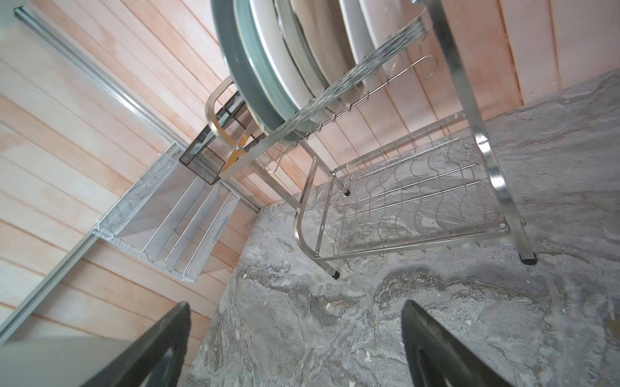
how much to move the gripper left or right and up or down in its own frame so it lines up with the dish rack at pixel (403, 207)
right by 22.8 cm and down by 15.4 cm
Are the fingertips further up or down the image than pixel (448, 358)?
up
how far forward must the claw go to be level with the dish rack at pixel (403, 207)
34.8 cm
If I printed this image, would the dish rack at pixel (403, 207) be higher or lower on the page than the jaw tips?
higher
